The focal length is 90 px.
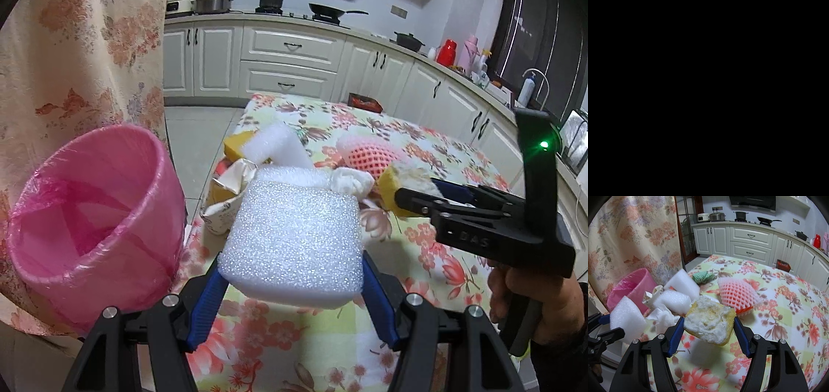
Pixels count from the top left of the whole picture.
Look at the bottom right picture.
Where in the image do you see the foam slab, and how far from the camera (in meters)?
(683,285), 0.228 meters

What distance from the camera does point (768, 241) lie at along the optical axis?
3.461 ft

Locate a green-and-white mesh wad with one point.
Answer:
(703, 276)

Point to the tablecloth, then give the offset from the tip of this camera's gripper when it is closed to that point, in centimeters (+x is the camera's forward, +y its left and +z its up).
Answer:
[784, 316], offset (5.7, -20.1, -2.1)

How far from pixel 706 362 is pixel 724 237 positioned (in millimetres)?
1726

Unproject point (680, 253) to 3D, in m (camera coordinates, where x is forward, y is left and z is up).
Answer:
(0.616, 0.212, 0.316)

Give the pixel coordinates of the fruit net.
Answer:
(737, 292)

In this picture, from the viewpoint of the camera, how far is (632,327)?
100mm

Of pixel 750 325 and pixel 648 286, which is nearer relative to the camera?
pixel 750 325

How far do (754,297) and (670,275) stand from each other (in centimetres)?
56.7

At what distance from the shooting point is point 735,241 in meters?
1.36

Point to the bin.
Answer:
(631,289)

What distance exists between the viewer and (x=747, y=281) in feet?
0.99

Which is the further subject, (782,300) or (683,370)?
(782,300)

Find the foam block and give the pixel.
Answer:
(627,318)

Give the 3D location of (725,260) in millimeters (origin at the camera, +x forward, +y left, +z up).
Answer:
(429, -82, 172)

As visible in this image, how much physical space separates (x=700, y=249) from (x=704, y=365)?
203.3 cm

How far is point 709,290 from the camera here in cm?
28.8

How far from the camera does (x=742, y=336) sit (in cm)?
8.0

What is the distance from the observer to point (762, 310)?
0.21 metres

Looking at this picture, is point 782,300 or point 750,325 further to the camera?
point 782,300

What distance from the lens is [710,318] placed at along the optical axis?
0.368 feet

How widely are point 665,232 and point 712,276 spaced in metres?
0.45
